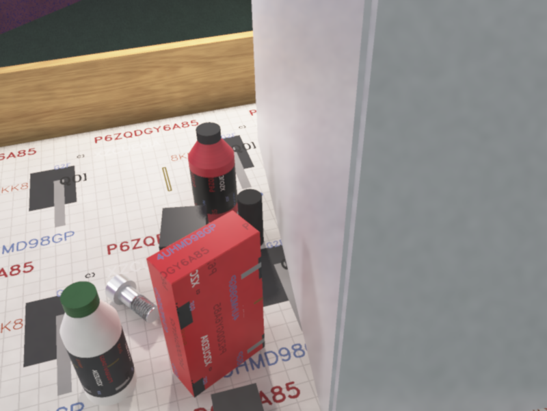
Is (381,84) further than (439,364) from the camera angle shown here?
No

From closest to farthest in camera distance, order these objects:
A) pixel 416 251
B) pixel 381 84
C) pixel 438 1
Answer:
pixel 438 1 → pixel 381 84 → pixel 416 251

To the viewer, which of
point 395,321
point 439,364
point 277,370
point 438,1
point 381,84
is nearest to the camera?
point 438,1

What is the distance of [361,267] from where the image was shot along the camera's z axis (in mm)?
366

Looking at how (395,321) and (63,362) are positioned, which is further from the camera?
(63,362)

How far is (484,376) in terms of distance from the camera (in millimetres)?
481

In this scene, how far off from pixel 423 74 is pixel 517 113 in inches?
2.51

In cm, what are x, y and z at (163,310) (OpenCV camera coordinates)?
(-9.6, 9.2, 49.5)

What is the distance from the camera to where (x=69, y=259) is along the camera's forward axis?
0.696 m

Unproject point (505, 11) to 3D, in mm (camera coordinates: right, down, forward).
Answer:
(108, -90, 264)

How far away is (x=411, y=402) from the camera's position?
49.1cm

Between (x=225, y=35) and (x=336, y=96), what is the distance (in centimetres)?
62.9

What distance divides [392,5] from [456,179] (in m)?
0.118

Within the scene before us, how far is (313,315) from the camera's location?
0.519 m

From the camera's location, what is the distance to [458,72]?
11.10 inches

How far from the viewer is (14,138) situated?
90.1 centimetres

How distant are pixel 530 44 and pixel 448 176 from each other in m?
0.083

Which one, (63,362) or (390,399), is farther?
(63,362)

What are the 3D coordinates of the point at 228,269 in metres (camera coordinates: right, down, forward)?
(-0.039, 0.054, 0.483)

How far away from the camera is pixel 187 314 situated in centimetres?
47.7

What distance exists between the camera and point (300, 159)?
19.38 inches

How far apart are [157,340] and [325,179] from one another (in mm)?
310

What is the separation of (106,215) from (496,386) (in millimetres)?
514
